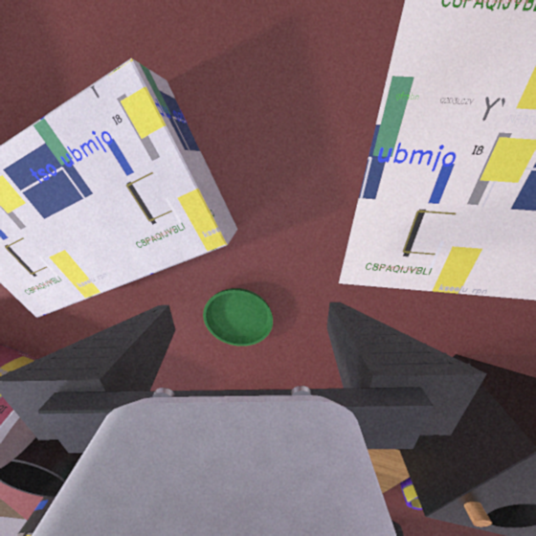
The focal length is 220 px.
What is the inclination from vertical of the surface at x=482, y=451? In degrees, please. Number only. 0
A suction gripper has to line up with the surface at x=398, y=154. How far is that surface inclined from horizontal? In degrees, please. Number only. 0
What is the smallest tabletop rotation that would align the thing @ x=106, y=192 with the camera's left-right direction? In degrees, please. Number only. 22
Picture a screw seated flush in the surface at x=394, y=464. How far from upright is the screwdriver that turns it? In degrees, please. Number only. 0
